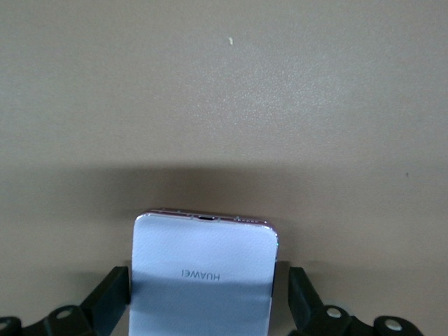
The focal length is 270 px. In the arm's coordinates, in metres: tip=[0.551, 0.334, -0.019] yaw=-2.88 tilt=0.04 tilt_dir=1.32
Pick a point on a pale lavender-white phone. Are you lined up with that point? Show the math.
Pale lavender-white phone: pixel (203, 276)
Spot straight below the gripper: (209, 273)
Gap right in the picture ≈ -0.001 m
Gap up in the picture ≈ 0.012 m
Picture right, in the arm's axes = (cos(yaw), sin(yaw)) = (cos(-2.88), sin(-2.88)) = (-0.966, -0.259)
Picture up, in the arm's axes = (-sin(yaw), cos(yaw)) = (0.259, -0.966)
Move = gap right × picture right + gap up × picture up = -0.001 × (-0.966, -0.259) + 0.012 × (0.259, -0.966) = (0.004, -0.011) m
Goal = tip + move = (0.551, 0.334) + (0.004, -0.011) = (0.555, 0.323) m
Length of the move = √(0.004² + (-0.011)²) = 0.012 m
Lined up (within 0.02 m)? 0.012 < 0.02, so yes
